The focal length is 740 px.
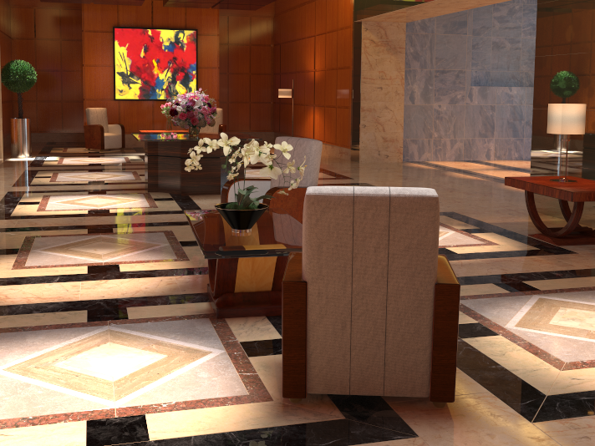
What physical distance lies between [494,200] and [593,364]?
19.2ft

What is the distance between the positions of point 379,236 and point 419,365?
60 cm

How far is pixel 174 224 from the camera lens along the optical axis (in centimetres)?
758

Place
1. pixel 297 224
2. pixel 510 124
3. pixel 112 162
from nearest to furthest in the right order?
pixel 297 224 < pixel 112 162 < pixel 510 124

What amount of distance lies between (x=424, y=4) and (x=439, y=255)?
28.5 feet

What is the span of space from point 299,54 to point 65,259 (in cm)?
1293

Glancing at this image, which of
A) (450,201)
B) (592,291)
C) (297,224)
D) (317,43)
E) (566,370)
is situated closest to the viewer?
(566,370)

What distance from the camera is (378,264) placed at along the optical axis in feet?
10.0

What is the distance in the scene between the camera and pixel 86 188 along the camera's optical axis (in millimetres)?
10274

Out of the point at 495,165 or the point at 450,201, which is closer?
the point at 450,201

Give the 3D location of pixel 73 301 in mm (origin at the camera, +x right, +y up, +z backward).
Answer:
(-1437, -499, -4808)

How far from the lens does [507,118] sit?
15.3 m

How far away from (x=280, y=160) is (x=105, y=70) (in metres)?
12.2

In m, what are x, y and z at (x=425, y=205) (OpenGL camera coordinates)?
(0.51, 0.07, -2.97)

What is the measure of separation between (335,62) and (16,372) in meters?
12.7

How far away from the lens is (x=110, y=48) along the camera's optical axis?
17239mm

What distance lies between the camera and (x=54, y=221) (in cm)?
765

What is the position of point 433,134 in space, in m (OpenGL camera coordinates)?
(2.74, 1.80, -14.87)

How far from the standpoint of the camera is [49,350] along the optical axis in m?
3.91

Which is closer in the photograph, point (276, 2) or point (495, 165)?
point (495, 165)

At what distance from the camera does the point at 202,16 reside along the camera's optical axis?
1767cm

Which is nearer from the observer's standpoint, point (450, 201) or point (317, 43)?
point (450, 201)

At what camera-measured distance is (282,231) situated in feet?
15.1
